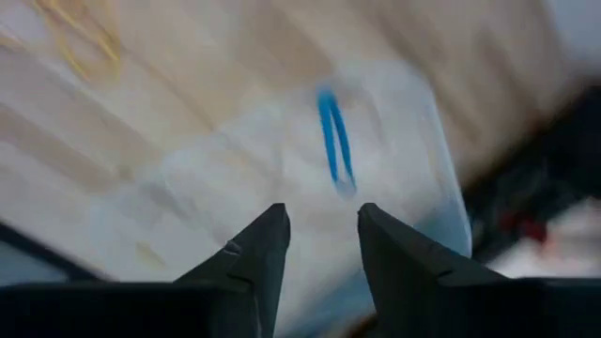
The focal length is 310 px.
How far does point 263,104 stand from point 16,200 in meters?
0.219

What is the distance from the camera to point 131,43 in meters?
0.203

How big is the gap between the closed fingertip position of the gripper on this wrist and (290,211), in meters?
0.151

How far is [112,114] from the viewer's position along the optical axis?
8.73 inches

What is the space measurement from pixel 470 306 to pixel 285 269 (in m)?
0.248

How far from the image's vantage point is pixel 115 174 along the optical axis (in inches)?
9.47

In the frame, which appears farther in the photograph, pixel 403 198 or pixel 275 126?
pixel 403 198

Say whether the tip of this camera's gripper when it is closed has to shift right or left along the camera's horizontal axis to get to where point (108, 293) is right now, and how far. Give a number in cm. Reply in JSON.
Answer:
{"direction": "left", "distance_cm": 3.2}

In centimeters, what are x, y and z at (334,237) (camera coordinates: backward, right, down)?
(-26.9, 3.2, 6.2)

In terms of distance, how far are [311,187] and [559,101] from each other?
19.8 centimetres

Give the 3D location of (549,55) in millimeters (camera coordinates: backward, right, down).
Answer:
(-214, 178, -78)

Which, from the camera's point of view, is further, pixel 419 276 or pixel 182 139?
pixel 182 139

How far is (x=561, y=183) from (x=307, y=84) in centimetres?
20.8

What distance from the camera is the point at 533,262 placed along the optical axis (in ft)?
0.870

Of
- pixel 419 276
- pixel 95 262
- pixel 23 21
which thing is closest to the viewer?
pixel 419 276

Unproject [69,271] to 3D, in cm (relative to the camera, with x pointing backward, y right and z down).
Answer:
(-27.7, -21.0, 9.7)

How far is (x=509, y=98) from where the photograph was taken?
0.225 m

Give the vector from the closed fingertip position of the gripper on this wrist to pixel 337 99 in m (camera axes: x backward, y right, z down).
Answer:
(-0.112, 0.018, -0.068)

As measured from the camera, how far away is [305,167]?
0.793 ft

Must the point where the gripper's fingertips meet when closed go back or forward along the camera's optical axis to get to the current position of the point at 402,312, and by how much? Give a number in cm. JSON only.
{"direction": "back", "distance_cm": 3.6}

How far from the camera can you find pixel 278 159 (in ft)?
0.781

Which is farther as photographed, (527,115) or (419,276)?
(527,115)

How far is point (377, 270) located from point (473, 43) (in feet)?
0.639

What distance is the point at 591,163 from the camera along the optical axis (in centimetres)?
20.6

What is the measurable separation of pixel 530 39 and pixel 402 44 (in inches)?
3.52

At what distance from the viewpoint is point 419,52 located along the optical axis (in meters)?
0.210

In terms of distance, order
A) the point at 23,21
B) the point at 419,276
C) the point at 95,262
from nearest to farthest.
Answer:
the point at 419,276 → the point at 23,21 → the point at 95,262
